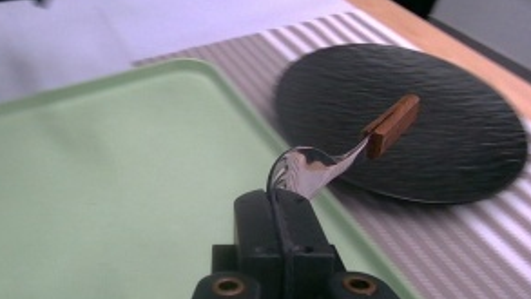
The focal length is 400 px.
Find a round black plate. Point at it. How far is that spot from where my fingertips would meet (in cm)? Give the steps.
Where the fingertips would meet: pixel (264, 223), depth: about 11.2 cm
Round black plate: pixel (437, 120), depth: about 34.1 cm
Ahead = object depth - fingertip depth = 34.1 - 11.2 = 22.9 cm
Right of the fingertips: about 16.9 cm
Down from the fingertips: about -7.6 cm
Total distance = sqrt(ahead^2 + right^2 + down^2) = sqrt(22.9^2 + 16.9^2 + (-7.6)^2) = 29.5 cm
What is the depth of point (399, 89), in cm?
36.7
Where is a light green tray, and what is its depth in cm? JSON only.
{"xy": [31, 220], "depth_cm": 26.7}
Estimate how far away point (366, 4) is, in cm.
50.4
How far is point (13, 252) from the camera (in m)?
0.250
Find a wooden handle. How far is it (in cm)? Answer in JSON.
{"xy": [392, 125], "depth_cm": 19.0}
